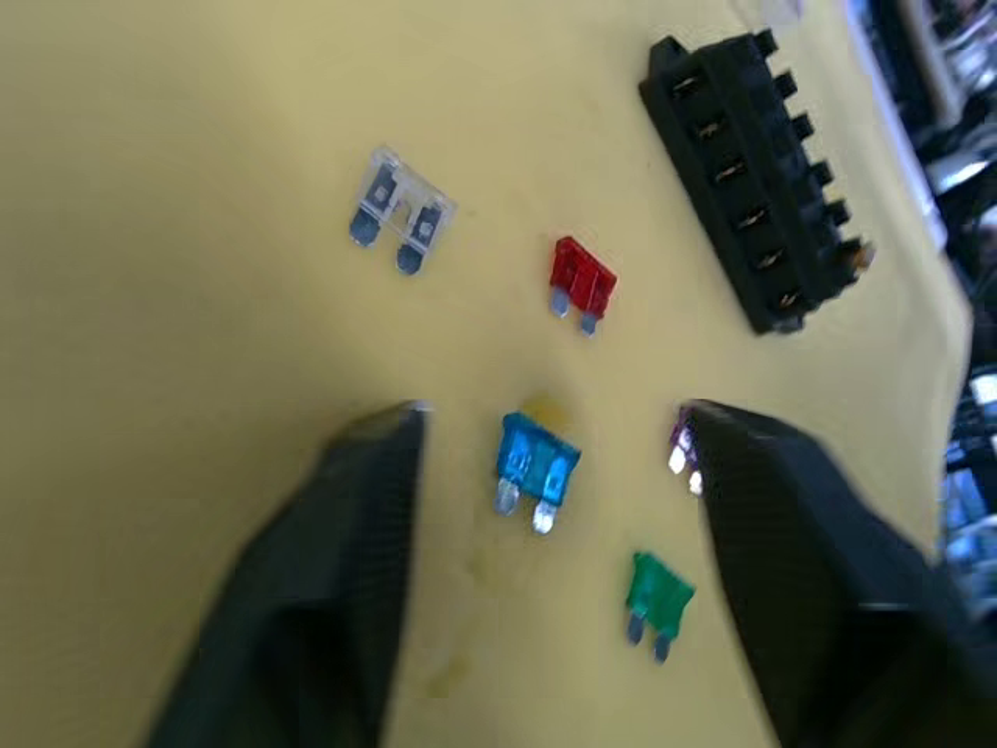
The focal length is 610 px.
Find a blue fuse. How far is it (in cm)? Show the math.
Pixel: (533, 465)
Edges: (515, 509), (545, 429)
Size in pixels = √((545 - 515)² + (509 - 429)²) = 85 px
True size ≈ 1.5 cm
Distance = focal length · true size / size in pixels = 610 · 1.5 / 85 = 10.8 cm
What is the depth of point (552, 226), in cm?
13.0
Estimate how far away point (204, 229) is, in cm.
8.8
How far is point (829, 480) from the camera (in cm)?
6.9
